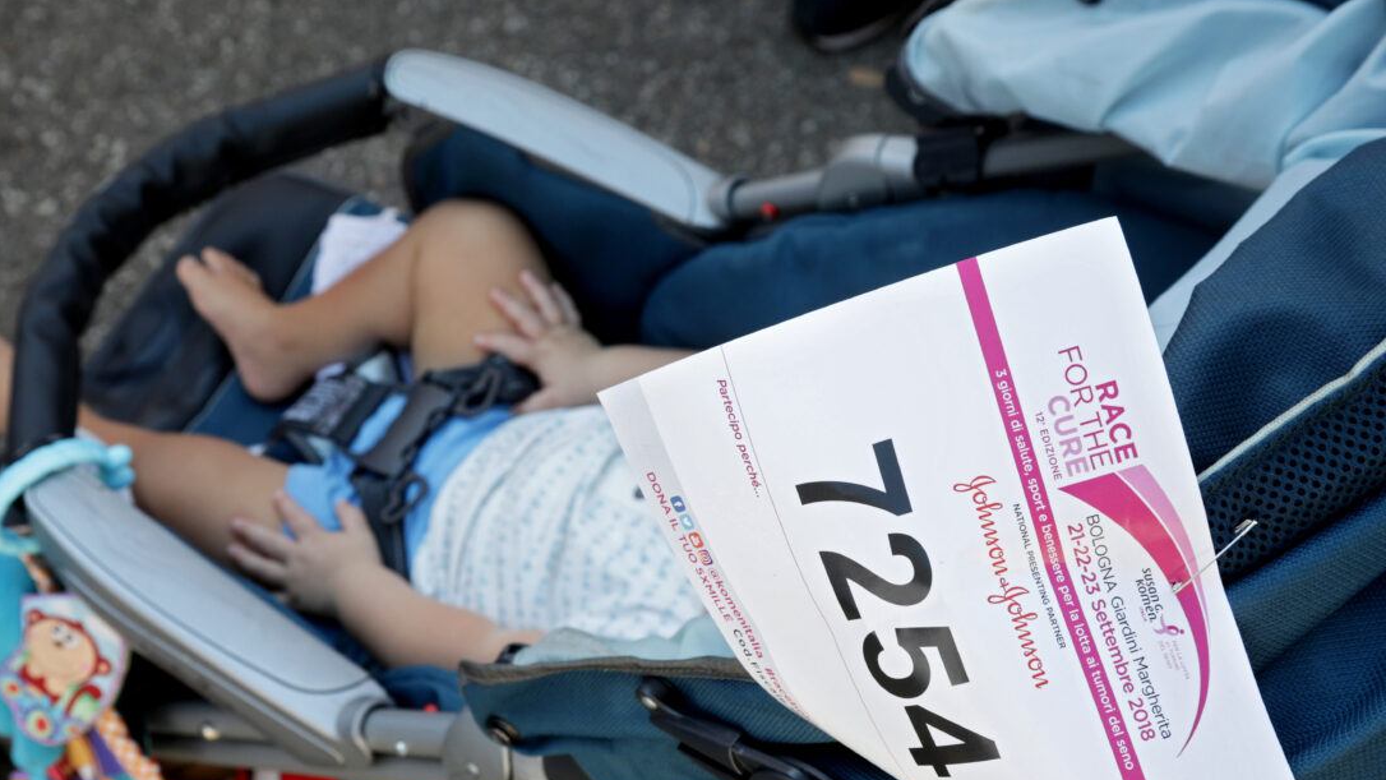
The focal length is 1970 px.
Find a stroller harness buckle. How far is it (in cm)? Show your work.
Location: (400, 439)
Edges: (301, 458), (517, 367)
Span in pixels = √((517 - 301)² + (458 - 367)²) = 234 px
Actual span ≈ 14.0 cm
Distance from the camera = focal length × actual span / span in pixels = 1970 × 14.0 / 234 = 117.9 cm
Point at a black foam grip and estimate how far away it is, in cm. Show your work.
Location: (148, 210)
Edges: (8, 423), (380, 63)
Span in pixels = √((380 - 8)² + (423 - 63)²) = 518 px
Actual span ≈ 29.0 cm
Distance from the camera = focal length × actual span / span in pixels = 1970 × 29.0 / 518 = 110.3 cm
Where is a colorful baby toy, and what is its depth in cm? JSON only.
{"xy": [36, 661], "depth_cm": 101.0}
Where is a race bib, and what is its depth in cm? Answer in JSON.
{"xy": [978, 558], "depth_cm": 68.4}
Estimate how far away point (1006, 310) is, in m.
0.67
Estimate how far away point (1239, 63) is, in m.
0.89
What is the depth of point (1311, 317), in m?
0.73
